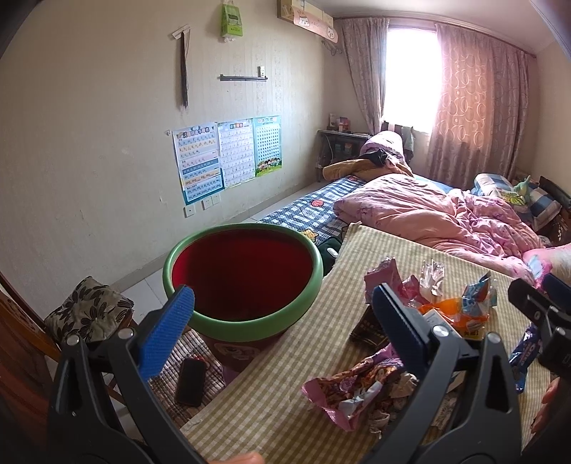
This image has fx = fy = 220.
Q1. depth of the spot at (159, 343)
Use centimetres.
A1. 6.6 cm.

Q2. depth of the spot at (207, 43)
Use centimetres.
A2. 112.7 cm.

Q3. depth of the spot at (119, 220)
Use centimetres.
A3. 113.7 cm.

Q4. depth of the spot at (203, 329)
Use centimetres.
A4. 22.0 cm.

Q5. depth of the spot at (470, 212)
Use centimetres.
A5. 102.0 cm.

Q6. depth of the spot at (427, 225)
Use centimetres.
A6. 85.0 cm.

